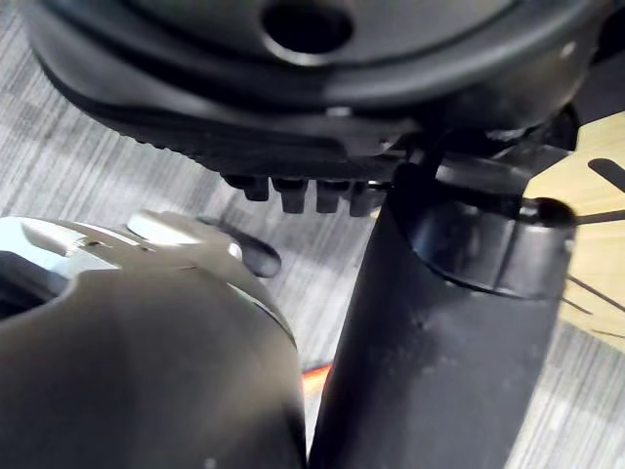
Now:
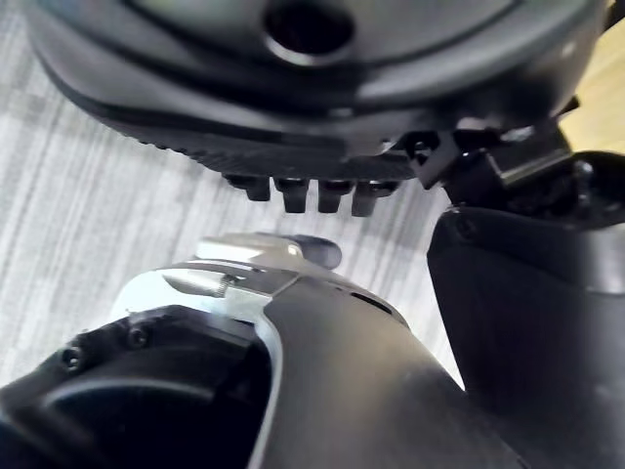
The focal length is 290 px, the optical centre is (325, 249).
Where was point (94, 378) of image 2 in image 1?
out of view
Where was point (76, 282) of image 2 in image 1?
hidden
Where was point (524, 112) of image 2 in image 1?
on the gripper
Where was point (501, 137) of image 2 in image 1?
on the gripper
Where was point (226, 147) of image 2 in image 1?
on the gripper
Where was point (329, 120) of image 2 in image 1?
on the gripper
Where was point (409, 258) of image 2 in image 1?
hidden
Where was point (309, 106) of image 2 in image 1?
on the gripper
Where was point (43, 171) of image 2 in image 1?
[28, 185]
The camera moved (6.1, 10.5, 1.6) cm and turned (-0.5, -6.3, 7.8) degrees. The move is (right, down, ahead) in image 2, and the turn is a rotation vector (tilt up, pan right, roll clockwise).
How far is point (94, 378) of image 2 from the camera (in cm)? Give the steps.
Same point in image 1: out of view, so can't triangulate
Depth by eye ≈ 6.2 cm
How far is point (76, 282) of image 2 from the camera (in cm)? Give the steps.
Same point in image 1: hidden, so can't triangulate
Depth by eye ≈ 59.6 cm
